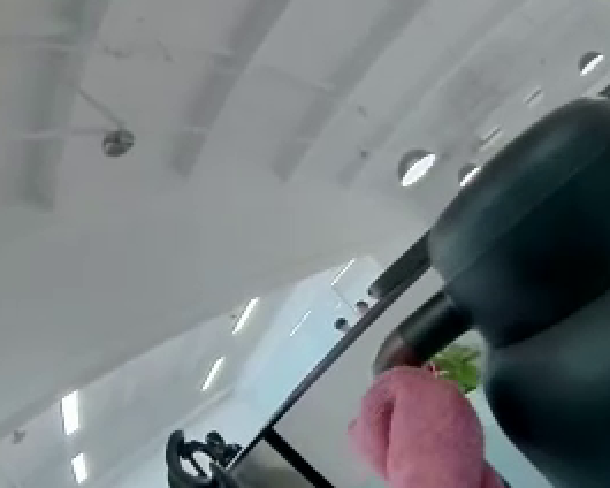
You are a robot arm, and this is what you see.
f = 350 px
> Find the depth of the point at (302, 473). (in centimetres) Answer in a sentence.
Along the camera's viewing axis, the point at (302, 473) is 77.1 cm out.
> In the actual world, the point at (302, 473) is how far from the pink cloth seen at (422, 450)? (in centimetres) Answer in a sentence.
Measured in 3D, the distance from the point at (302, 473) to the pink cloth seen at (422, 450) is 85.3 cm.
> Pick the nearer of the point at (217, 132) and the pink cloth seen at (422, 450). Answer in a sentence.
Between the point at (217, 132) and the pink cloth seen at (422, 450), the one closer to the camera is the pink cloth seen at (422, 450).
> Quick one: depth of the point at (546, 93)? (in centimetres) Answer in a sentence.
The distance between the lens and the point at (546, 93) is 461.0 cm.
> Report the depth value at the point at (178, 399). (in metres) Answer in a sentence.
The distance between the lens and the point at (178, 399) is 5.850 m.
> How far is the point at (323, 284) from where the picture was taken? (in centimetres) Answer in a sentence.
From the viewpoint of this photo, the point at (323, 284) is 575.1 cm away.
